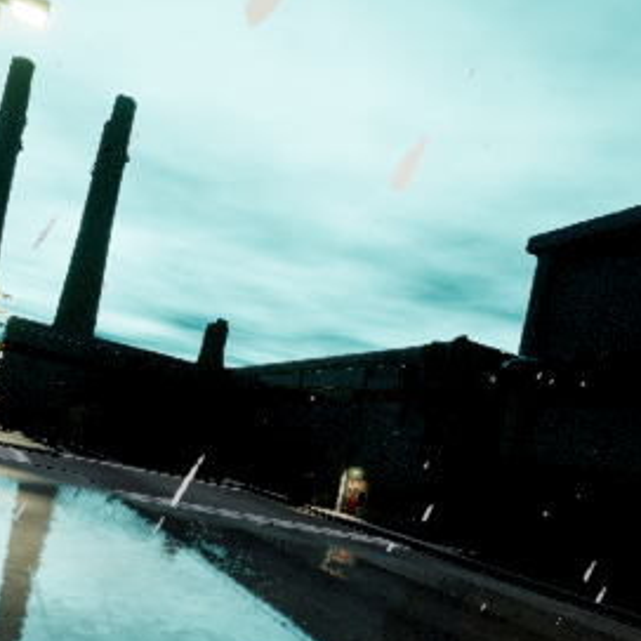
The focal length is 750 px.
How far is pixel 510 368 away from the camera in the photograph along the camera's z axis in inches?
1393

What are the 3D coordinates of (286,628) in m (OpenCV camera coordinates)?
(-0.54, 4.82, 11.07)

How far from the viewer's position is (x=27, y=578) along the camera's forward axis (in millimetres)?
10561

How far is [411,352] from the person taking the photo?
1813 inches

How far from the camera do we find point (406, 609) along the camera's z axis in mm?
17049

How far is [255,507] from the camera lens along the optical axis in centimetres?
4032

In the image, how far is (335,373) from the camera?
2176 inches

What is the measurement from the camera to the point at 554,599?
26334 mm

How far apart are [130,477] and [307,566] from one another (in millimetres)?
25339

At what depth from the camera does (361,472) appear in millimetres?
47590

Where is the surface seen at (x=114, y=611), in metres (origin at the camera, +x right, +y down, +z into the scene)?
(-2.86, 4.05, 9.75)

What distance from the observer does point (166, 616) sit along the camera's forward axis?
33.2 feet

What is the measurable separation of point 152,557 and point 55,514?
454 cm

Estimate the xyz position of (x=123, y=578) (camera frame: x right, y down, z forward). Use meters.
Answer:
(-3.37, 4.44, 12.12)
